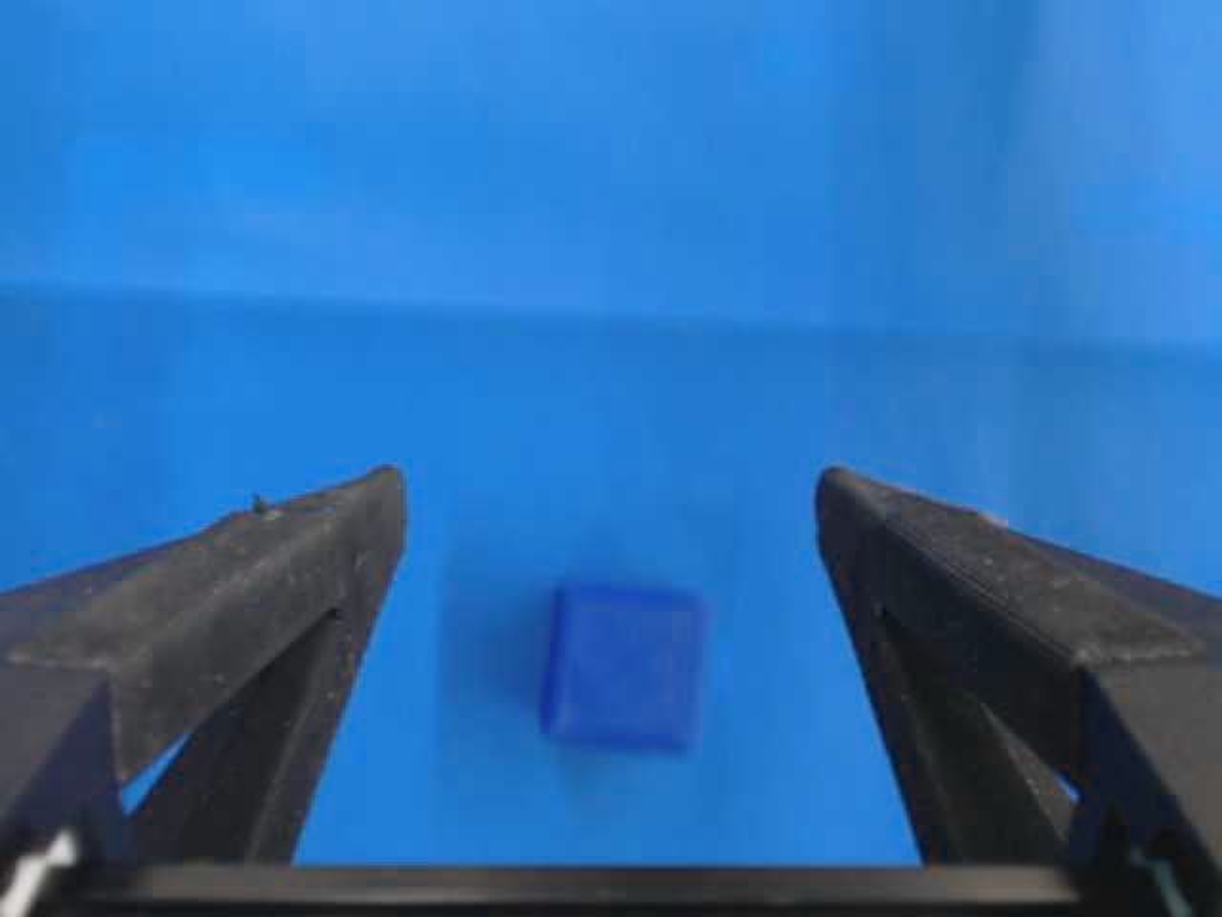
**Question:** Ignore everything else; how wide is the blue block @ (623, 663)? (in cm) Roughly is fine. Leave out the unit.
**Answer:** 4

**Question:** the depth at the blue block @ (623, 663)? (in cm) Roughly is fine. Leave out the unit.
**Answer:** 31

